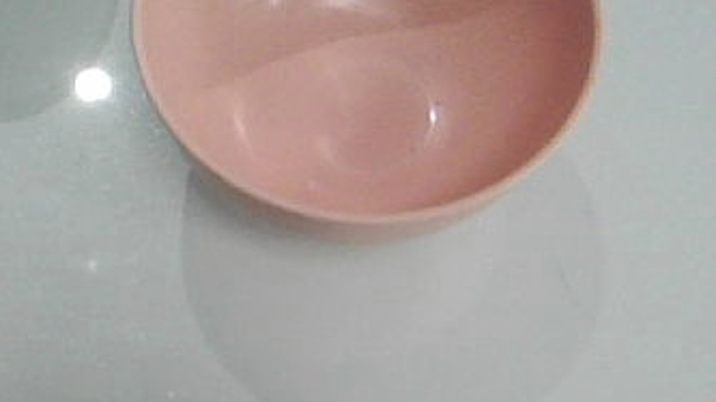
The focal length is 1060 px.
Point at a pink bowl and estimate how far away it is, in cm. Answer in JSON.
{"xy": [366, 29], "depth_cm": 36.2}
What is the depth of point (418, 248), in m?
0.349
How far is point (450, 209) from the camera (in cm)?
28.2
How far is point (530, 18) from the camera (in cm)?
31.9
